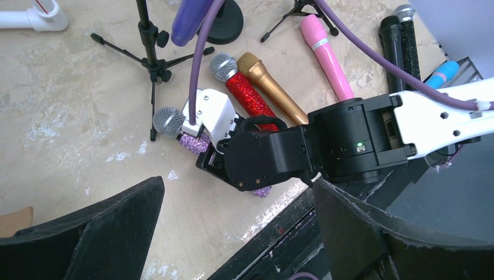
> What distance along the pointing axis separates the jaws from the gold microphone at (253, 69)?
33.6 cm
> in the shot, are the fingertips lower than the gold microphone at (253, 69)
yes
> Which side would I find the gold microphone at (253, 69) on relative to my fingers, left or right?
right
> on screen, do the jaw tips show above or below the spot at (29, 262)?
above
